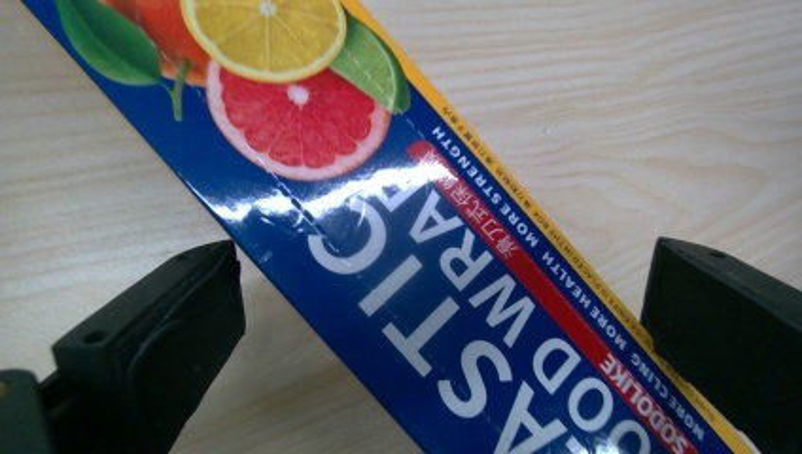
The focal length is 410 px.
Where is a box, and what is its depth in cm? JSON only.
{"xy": [445, 284], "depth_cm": 7.5}
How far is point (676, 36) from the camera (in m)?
0.187
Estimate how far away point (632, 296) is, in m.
0.152
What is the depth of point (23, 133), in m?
0.110
